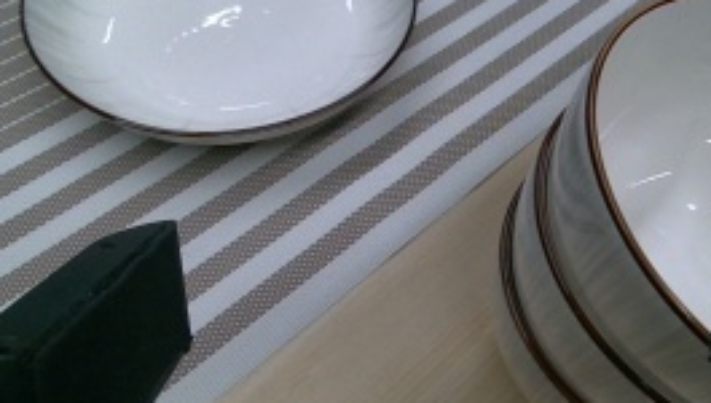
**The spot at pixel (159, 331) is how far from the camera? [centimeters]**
Around 8.6 cm.

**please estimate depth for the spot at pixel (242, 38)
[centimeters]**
Around 30.2 cm.

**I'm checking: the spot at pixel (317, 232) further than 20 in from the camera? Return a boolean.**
False

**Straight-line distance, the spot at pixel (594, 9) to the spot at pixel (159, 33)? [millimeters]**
Around 243 mm.

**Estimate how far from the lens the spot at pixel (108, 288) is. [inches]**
Around 2.9 in.

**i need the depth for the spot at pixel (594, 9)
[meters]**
Around 0.337 m.

